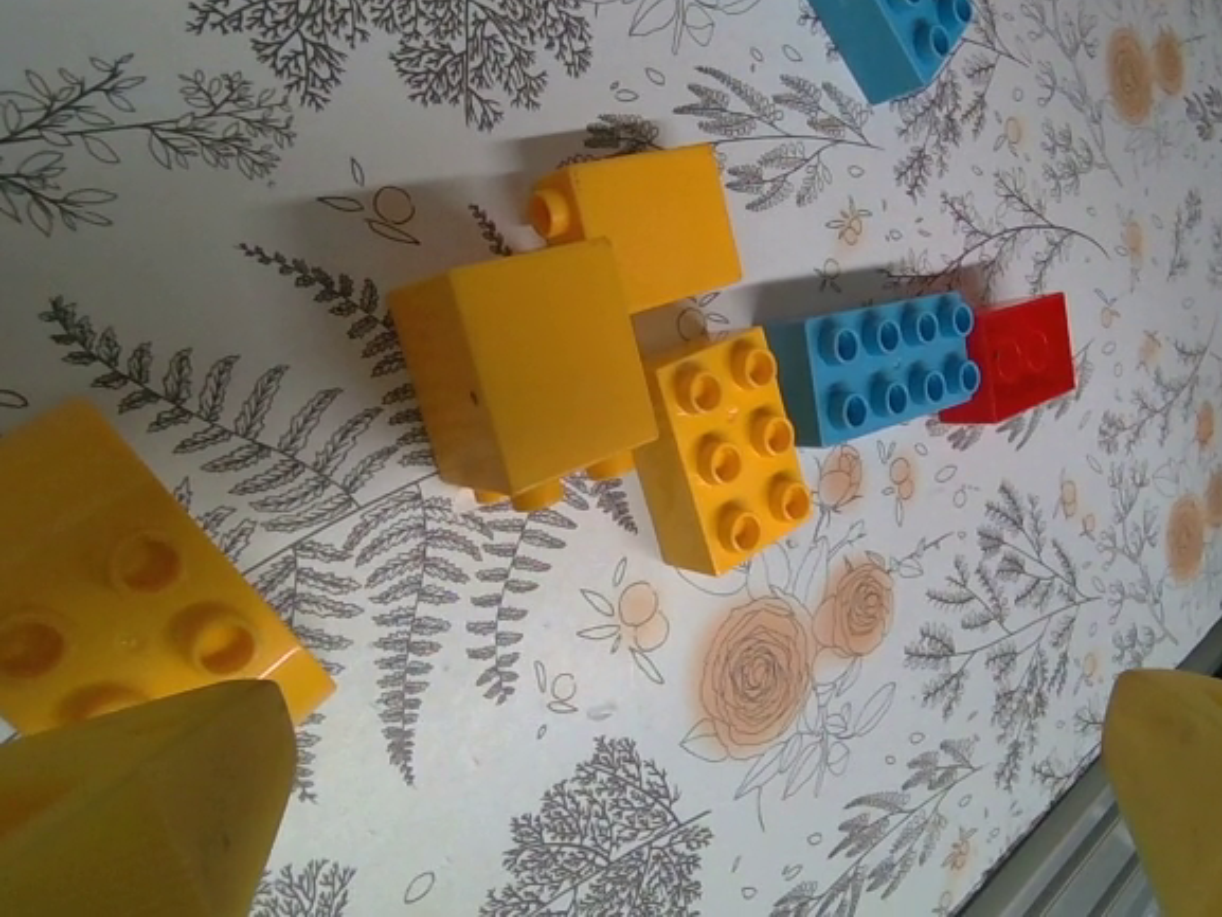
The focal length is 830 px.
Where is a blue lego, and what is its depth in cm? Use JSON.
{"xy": [858, 371], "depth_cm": 20.7}
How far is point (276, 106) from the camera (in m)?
0.143
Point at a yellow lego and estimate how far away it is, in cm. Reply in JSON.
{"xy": [657, 202], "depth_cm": 17.3}
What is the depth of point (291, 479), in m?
0.144
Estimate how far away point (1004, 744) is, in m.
0.281
